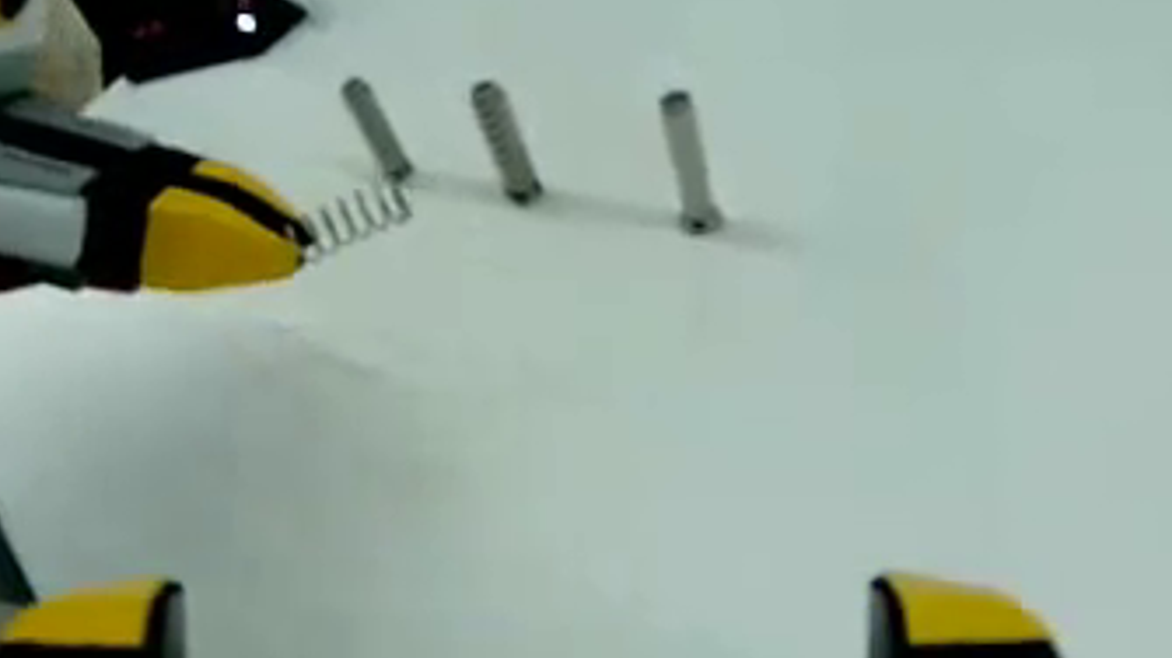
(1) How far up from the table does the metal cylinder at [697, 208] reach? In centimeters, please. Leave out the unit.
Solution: 5.4
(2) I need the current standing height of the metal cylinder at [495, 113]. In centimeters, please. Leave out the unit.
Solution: 5.4
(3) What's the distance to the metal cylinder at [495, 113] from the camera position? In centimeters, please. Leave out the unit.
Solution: 29.2
